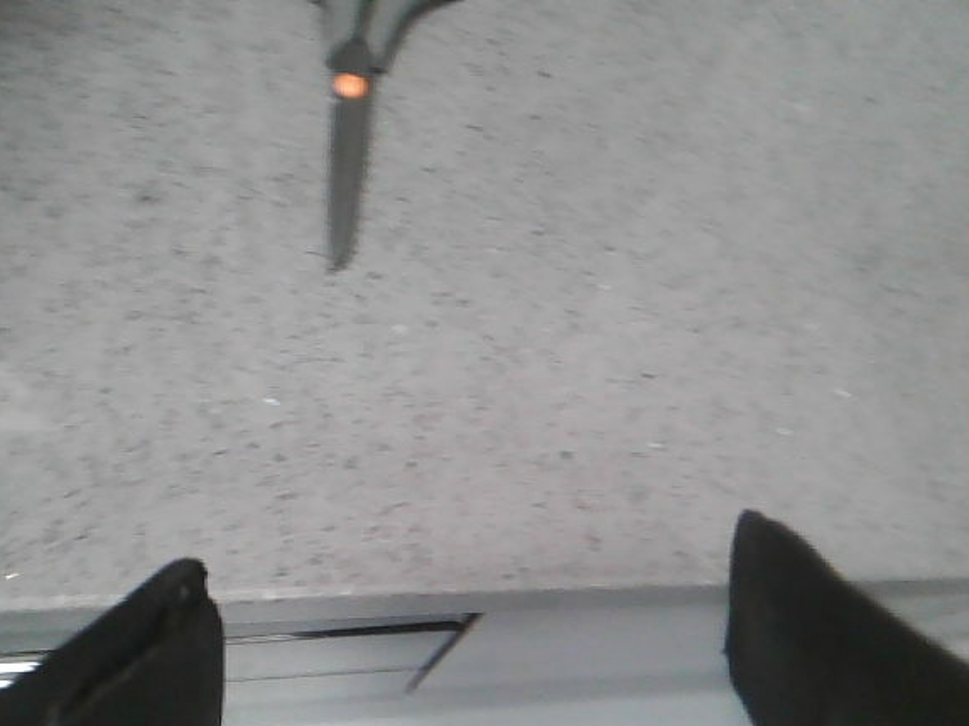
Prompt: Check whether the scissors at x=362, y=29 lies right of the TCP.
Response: no

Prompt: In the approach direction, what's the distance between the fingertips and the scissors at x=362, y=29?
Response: 0.275 metres

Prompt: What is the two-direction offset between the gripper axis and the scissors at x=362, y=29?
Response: 0.047 metres to the left and 0.087 metres up

